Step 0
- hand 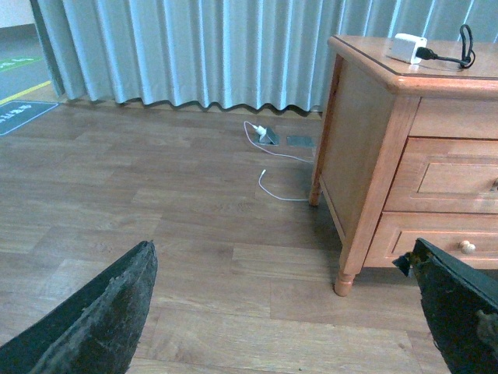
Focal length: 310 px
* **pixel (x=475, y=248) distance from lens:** 59.9 cm.
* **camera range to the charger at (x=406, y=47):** 48.6 cm.
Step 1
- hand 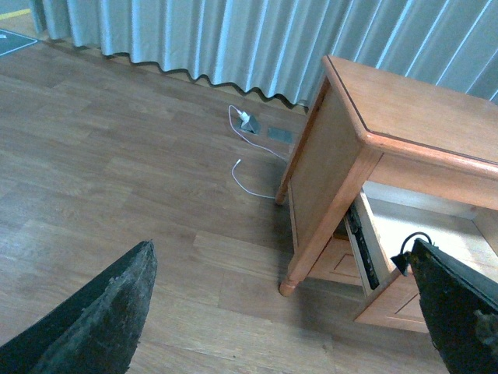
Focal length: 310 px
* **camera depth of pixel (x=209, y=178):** 115.9 cm.
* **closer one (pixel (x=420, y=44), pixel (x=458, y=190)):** Pixel (x=458, y=190).
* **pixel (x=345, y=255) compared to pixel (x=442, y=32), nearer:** Pixel (x=345, y=255).
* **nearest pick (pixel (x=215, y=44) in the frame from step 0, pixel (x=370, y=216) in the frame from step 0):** Pixel (x=370, y=216) in the frame from step 0.
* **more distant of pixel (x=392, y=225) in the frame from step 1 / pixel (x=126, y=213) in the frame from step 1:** Pixel (x=126, y=213) in the frame from step 1.
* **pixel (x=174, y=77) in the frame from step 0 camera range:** 161.4 cm.
